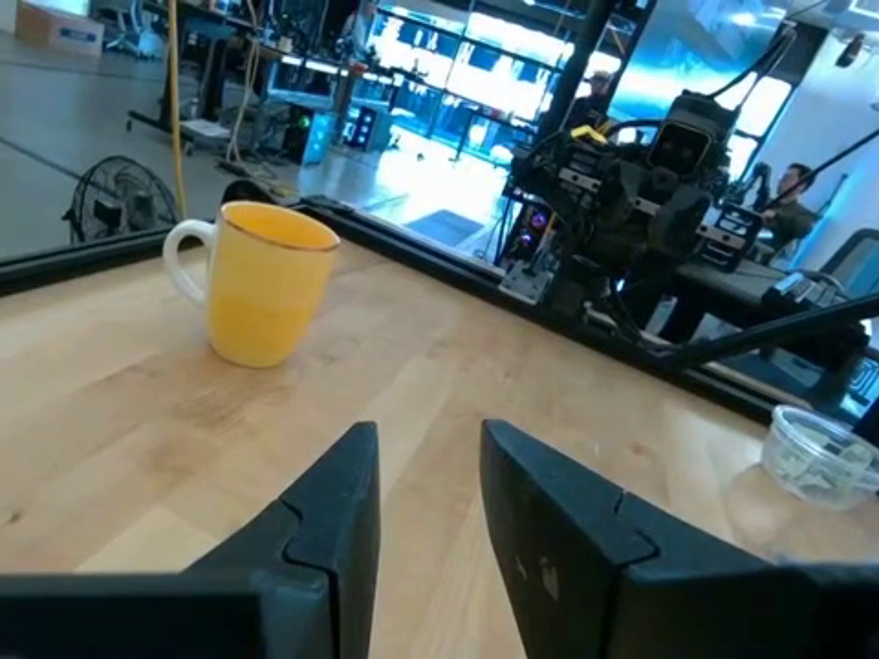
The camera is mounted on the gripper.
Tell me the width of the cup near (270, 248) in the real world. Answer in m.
0.120 meters
